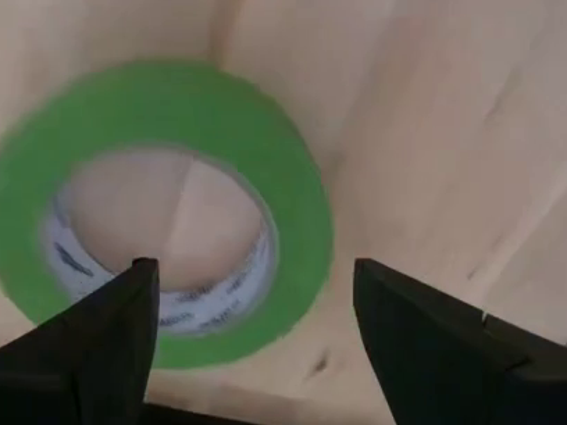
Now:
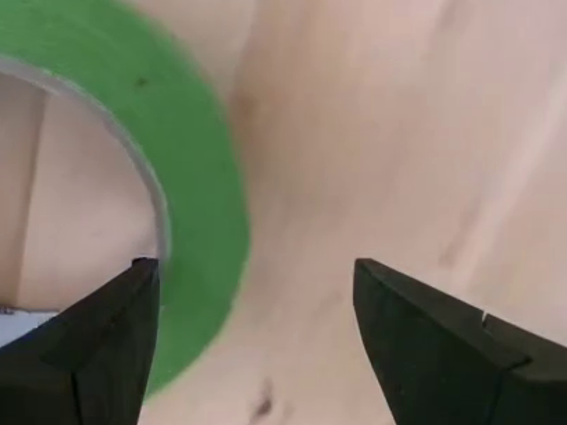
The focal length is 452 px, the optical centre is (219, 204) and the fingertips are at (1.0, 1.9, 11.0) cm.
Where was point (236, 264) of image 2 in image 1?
[323, 265]
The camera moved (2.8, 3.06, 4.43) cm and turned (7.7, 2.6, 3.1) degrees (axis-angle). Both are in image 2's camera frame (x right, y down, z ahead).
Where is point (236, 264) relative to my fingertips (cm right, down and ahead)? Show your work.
Match in image 1: (323, 265)
Lens distortion: small
Corrected for the turn = (323, 265) rotated by (-7.7, -2.6, -3.1) degrees = (309, 322)
Shift in x = 309 − 236 = 73 px
Pixels from centre = 309 − 219 = 90 px
Depth = (focal length × move right − pixels from centre × move ahead) ÷ shift = (452 × 2.8 − 90 × 4.43) ÷ 73 = (1265.6 − 398.7) ÷ 73 = 866.9 ÷ 73 = 11.9 cm
Right of the camera = (x − centre x) × depth ÷ focal length = (236 − 219) × 11.9 ÷ 452 = 0.4 cm
Down from the camera = (y − centre y) × depth ÷ focal length = (264 − 204) × 11.9 ÷ 452 = 1.6 cm
Offset = (right, down, depth) − fingertips = (0.4, 1.6, 11.9) − (1.0, 1.9, 11.0) = (-0.6, -0.3, 0.9) cm
Is that point where the fingertips would close? maybe
